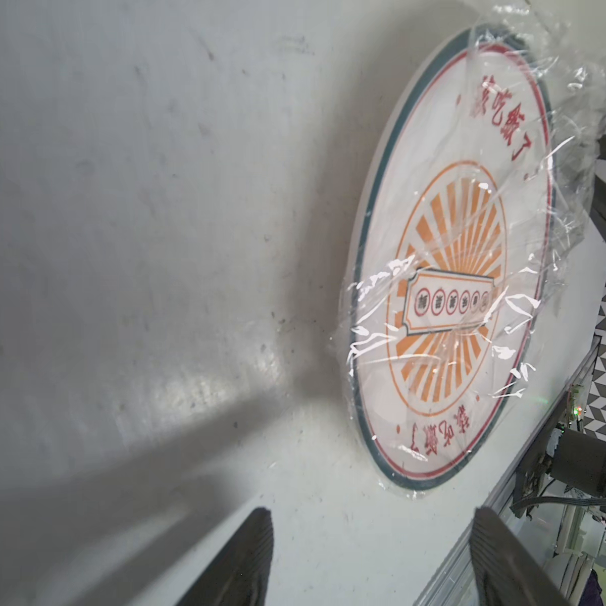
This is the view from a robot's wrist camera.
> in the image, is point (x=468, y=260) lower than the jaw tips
No
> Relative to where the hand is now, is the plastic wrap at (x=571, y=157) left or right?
Right
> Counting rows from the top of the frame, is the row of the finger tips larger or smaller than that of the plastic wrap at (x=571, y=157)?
Larger
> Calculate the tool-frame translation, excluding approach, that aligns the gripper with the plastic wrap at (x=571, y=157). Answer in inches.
Right: 5.3 in and up: 2.9 in
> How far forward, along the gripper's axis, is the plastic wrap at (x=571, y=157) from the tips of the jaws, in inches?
5.8 in
